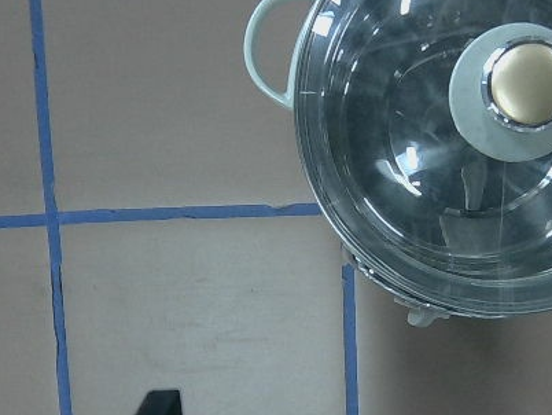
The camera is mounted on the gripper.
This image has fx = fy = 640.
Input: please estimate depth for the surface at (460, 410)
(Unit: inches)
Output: 19.6 inches.
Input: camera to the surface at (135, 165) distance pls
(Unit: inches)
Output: 20.7 inches.
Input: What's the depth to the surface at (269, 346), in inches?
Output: 20.4 inches.
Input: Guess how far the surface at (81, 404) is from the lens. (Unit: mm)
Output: 540 millimetres.
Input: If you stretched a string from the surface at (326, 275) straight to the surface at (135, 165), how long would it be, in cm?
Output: 17.5 centimetres.
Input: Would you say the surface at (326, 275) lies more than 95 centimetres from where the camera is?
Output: No.
